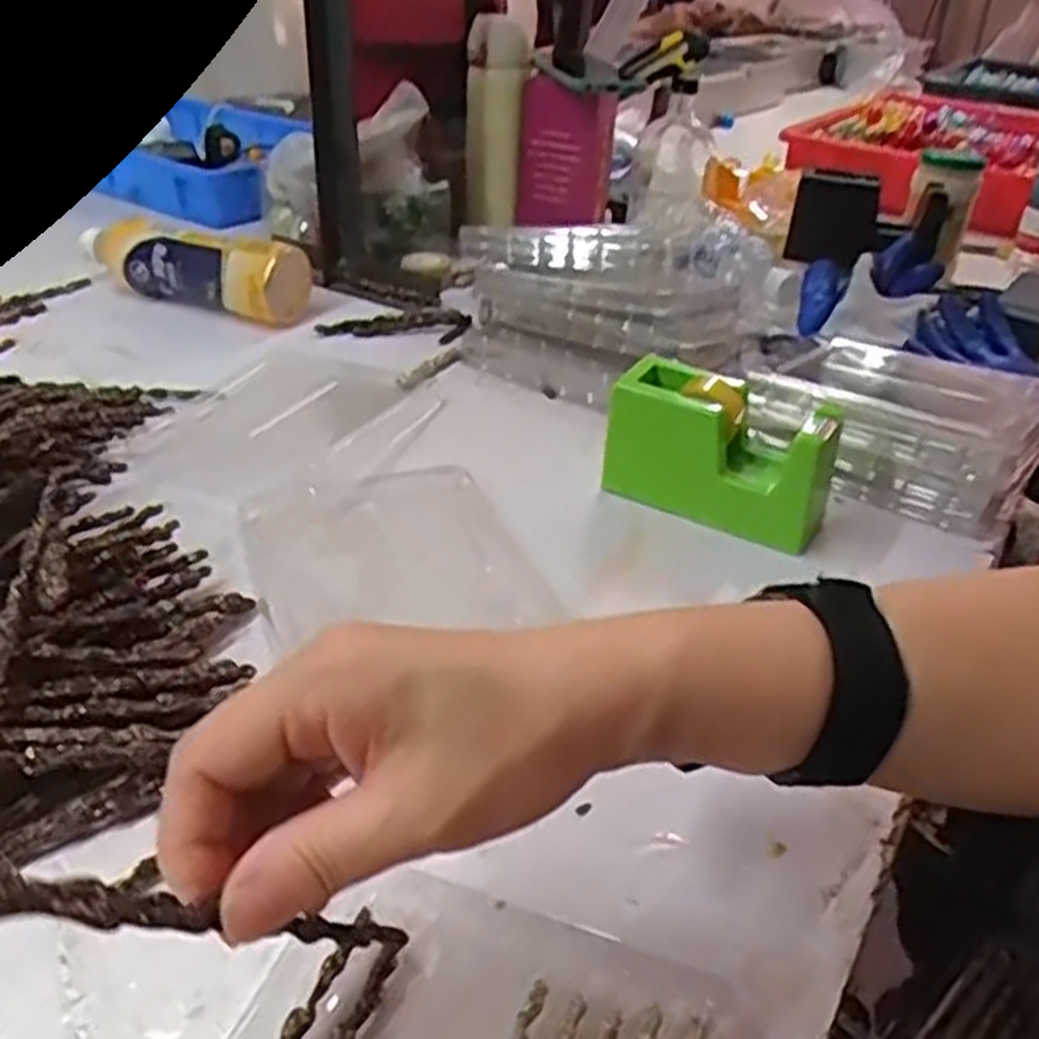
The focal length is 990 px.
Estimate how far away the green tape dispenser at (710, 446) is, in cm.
59.2
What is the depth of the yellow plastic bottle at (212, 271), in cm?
84.4
